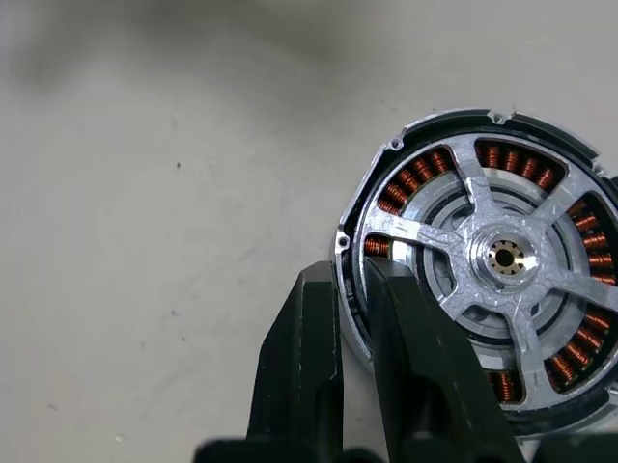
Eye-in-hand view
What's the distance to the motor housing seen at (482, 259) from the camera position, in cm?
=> 10.7 cm
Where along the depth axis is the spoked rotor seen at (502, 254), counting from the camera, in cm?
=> 10.9 cm
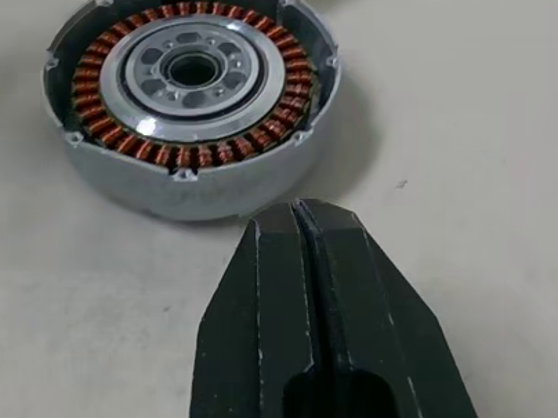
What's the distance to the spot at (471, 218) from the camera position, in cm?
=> 17.2 cm
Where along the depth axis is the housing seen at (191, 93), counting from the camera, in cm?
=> 16.4 cm
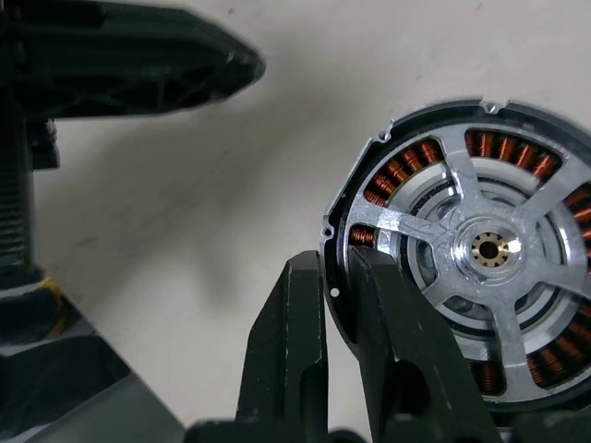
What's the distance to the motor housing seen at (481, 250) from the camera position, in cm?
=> 9.3 cm
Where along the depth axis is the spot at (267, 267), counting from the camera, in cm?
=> 14.8 cm
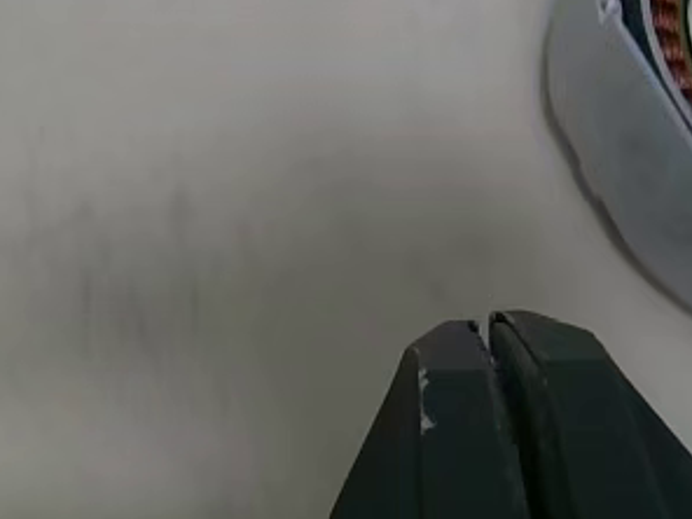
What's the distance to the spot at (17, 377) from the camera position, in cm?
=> 11.5 cm
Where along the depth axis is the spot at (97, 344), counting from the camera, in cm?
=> 11.9 cm
